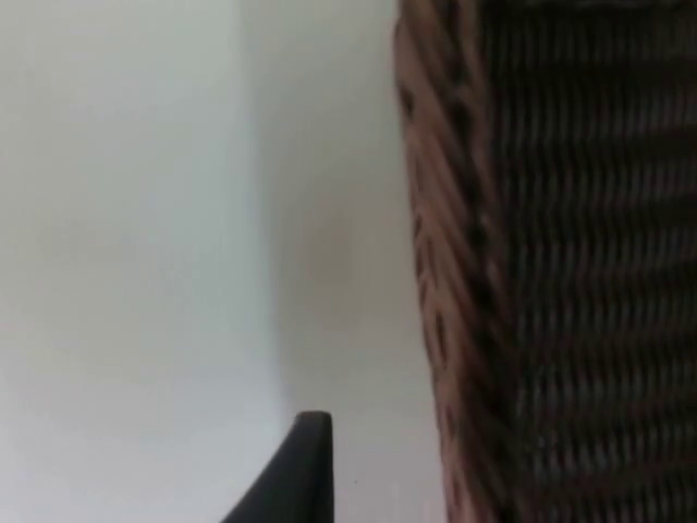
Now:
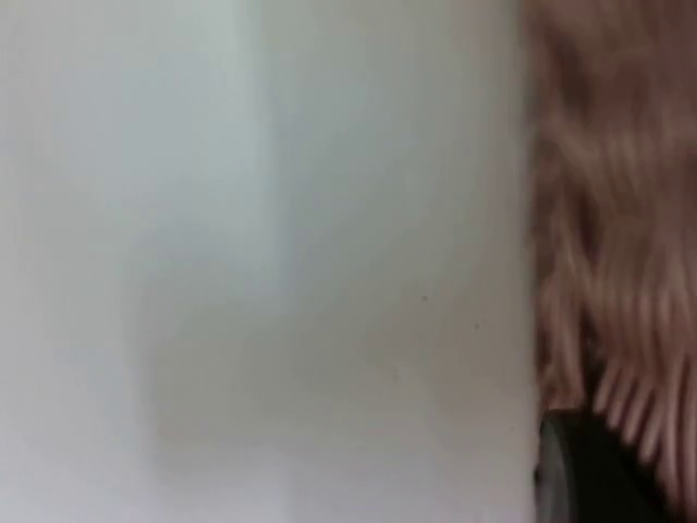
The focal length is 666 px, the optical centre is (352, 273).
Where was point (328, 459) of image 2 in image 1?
[346, 402]
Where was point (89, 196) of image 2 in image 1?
[215, 233]
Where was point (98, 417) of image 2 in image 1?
[212, 363]
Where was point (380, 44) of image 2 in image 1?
[386, 149]
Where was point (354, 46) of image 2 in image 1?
[371, 150]
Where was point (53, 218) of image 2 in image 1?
[195, 244]
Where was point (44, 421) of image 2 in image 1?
[182, 362]
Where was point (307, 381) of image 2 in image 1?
[335, 352]
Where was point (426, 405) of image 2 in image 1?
[409, 374]
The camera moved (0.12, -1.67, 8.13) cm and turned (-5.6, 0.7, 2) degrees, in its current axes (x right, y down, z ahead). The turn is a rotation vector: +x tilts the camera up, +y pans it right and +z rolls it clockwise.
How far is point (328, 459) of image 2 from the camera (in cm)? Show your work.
Same point in image 1: (346, 402)
Lens distortion: small
Without the rotation = (346, 402) rotated by (5.6, -0.7, -2) degrees = (341, 336)
Disparity in y = 336 - 459 = -123 px
Pixels from centre = 336 - 273 = 63 px
Depth = (focal length * move down - pixels from centre * move ahead) / disparity = (666 * (-1.67) - 63 * 8.13) / (-123) = (-1112.22 - 512.19) / (-123) = -1624.41 / (-123) = 13.2 cm
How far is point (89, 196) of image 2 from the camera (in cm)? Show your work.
Same point in image 1: (215, 233)
Lens distortion: small
Without the rotation = (215, 233) rotated by (5.6, -0.7, -2) degrees = (203, 172)
Disparity in x = 203 - 89 = 114 px
Pixels from centre = 203 - 352 = -149 px
Depth = (focal length * move right - pixels from centre * move ahead) / disparity = (666 * 0.12 - (-149) * 8.13) / 114 = (79.92 - (-1211.37)) / 114 = 1291.29 / 114 = 11.3 cm
